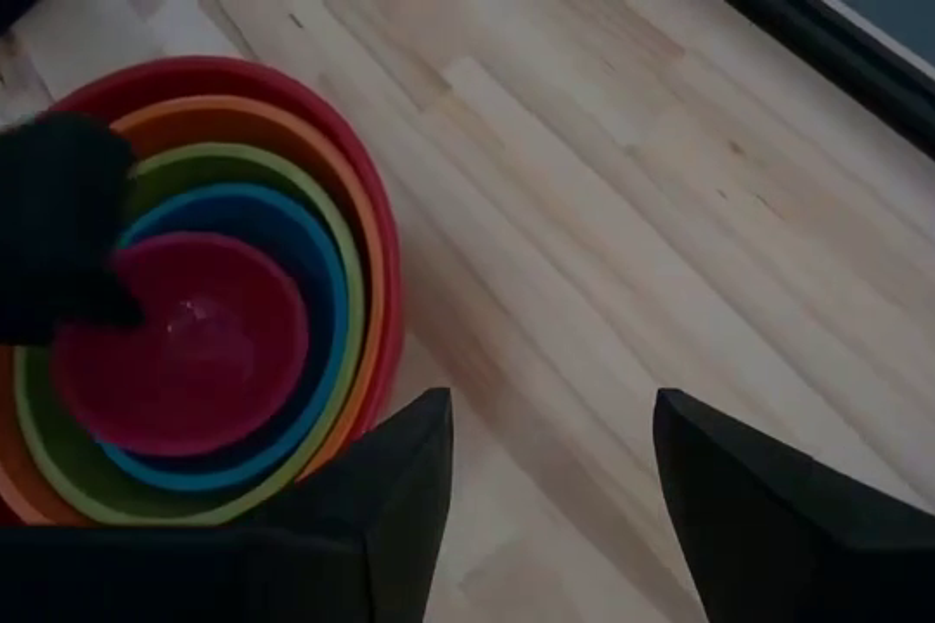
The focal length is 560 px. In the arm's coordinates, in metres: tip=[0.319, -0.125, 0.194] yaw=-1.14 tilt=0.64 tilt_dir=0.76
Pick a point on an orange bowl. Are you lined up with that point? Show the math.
Orange bowl: pixel (182, 122)
Where the gripper would land if lowered vertically: (601, 436)
Error right in the picture ≈ -0.202 m
Error up in the picture ≈ 0.154 m
Picture right, in the arm's axes = (cos(yaw), sin(yaw)) = (cos(-1.14), sin(-1.14)) = (0.418, -0.909)
Picture up, in the arm's axes = (-sin(yaw), cos(yaw)) = (0.909, 0.418)
Move = error right × picture right + error up × picture up = -0.202 × (0.418, -0.909) + 0.154 × (0.909, 0.418) = (0.056, 0.248) m
Target = tip + move = (0.319, -0.125) + (0.056, 0.248) = (0.375, 0.123) m
Distance to move = √(0.056² + 0.248²) = 0.254 m
Lined up (within 0.02 m)? 0.254 ≥ 0.02, so no
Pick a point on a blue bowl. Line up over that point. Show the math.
Blue bowl: pixel (243, 210)
Where the gripper would land if lowered vertically: (601, 436)
Error right in the picture ≈ -0.179 m
Error up in the picture ≈ 0.114 m
Picture right, in the arm's axes = (cos(yaw), sin(yaw)) = (cos(-1.14), sin(-1.14)) = (0.418, -0.909)
Picture up, in the arm's axes = (-sin(yaw), cos(yaw)) = (0.909, 0.418)
Move = error right × picture right + error up × picture up = -0.179 × (0.418, -0.909) + 0.114 × (0.909, 0.418) = (0.029, 0.210) m
Target = tip + move = (0.319, -0.125) + (0.029, 0.210) = (0.348, 0.085) m
Distance to move = √(0.029² + 0.210²) = 0.212 m
Already lined up (within 0.02 m)? 0.212 ≥ 0.02, so no
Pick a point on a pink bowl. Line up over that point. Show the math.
Pink bowl: pixel (174, 386)
Where the gripper would land if lowered vertically: (601, 436)
Error right in the picture ≈ -0.223 m
Error up in the picture ≈ 0.023 m
Picture right, in the arm's axes = (cos(yaw), sin(yaw)) = (cos(-1.14), sin(-1.14)) = (0.418, -0.909)
Picture up, in the arm's axes = (-sin(yaw), cos(yaw)) = (0.909, 0.418)
Move = error right × picture right + error up × picture up = -0.223 × (0.418, -0.909) + 0.023 × (0.909, 0.418) = (-0.072, 0.212) m
Target = tip + move = (0.319, -0.125) + (-0.072, 0.212) = (0.247, 0.087) m
Distance to move = √((-0.072)² + 0.212²) = 0.224 m
Already lined up (within 0.02 m)? 0.224 ≥ 0.02, so no
